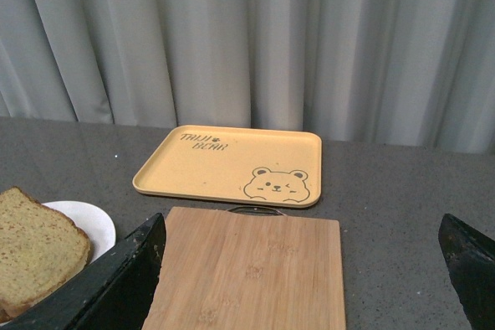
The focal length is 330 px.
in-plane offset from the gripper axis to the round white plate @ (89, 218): Left: 25 centimetres, down: 24 centimetres.
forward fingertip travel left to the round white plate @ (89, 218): 26 centimetres.
